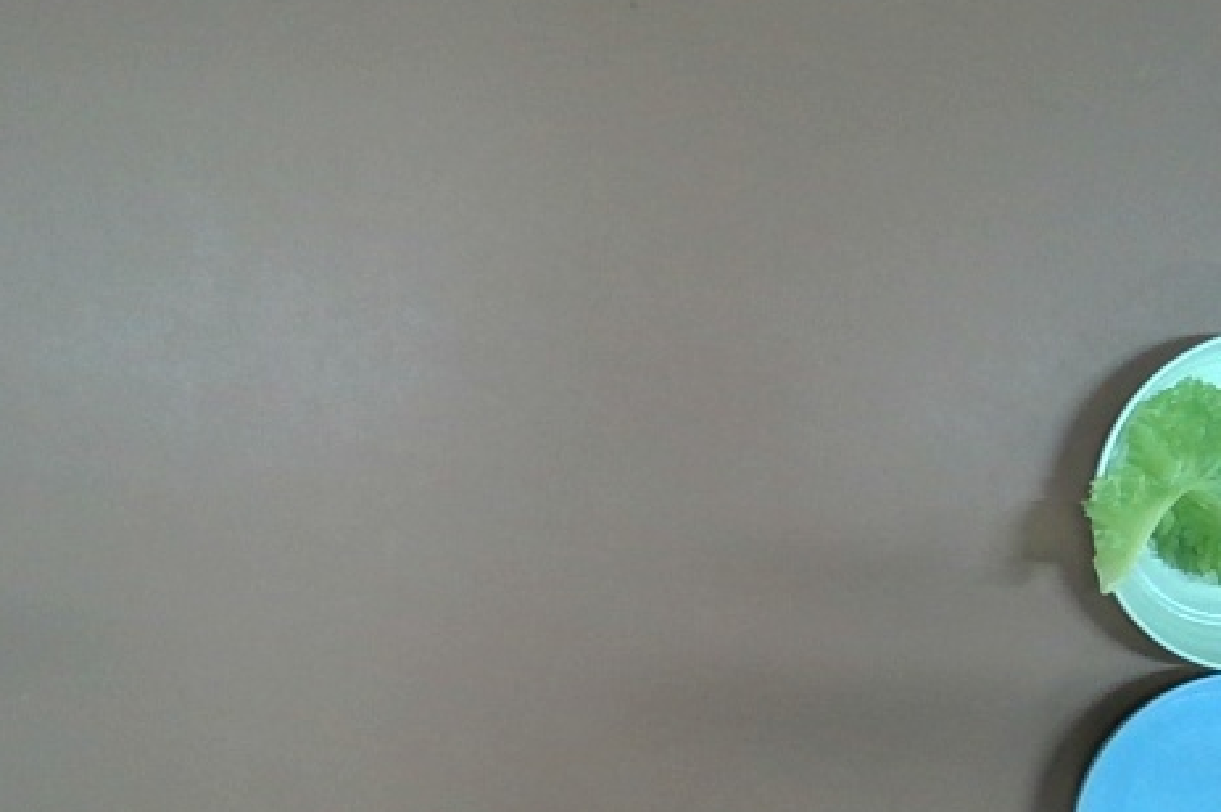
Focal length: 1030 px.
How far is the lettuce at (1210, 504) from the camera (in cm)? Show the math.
Physical size ≈ 11.6 cm
Endpoints: (1210, 383), (1210, 581)
Size in pixels = 581 - 383 = 198 px
Depth = focal length × physical size / size in pixels = 1030 × 11.6 / 198 = 60.3 cm
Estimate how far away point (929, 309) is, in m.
0.59
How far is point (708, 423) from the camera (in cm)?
59.5
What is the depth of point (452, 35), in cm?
57.4
